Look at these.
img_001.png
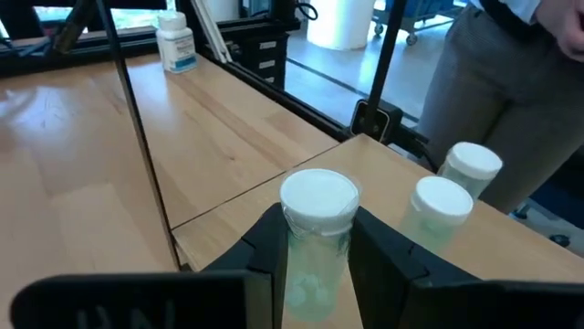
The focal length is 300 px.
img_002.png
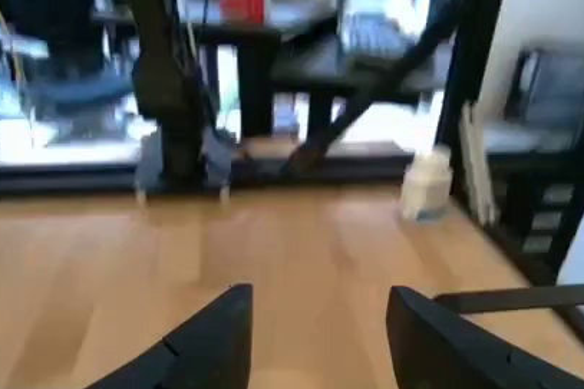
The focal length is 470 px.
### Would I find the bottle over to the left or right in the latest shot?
right

